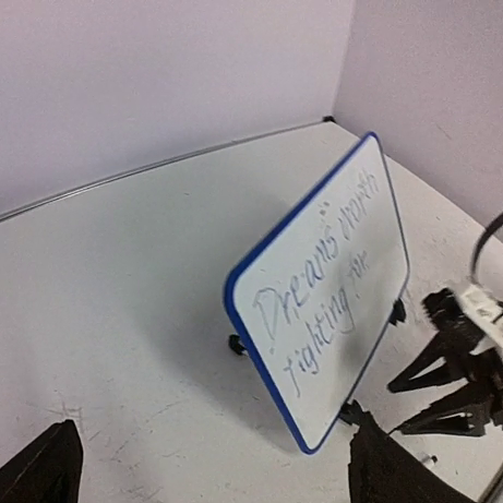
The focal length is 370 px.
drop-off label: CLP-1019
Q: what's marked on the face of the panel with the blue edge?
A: it has handwriting on it that reads "dreams worth fighting for".
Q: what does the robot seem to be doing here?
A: working with a small whiteboard
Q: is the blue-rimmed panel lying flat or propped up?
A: it's propped up at a slant, not lying flat.
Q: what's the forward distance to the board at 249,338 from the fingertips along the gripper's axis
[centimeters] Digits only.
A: 13.0
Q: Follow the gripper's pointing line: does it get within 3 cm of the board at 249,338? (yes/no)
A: No
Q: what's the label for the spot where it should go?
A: CLP-1019
